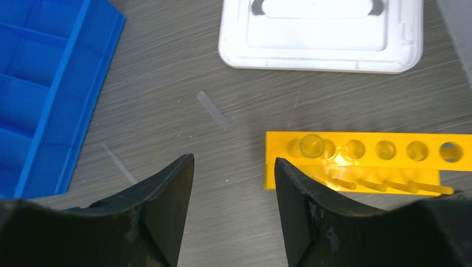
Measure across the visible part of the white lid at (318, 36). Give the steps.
Actual size ~ 29.9 cm
Opposite edges: (220, 36), (422, 36)
Apparent size = 422 - 220 = 202 px
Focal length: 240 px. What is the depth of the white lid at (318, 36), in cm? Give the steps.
Distance = focal length * actual size / apparent size = 240 * 29.9 / 202 = 35.5 cm
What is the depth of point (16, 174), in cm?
42.1
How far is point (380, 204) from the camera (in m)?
0.339
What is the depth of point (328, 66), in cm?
36.2
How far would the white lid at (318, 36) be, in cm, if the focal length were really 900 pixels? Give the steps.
Distance = focal length * actual size / apparent size = 900 * 29.9 / 202 = 133.2 cm
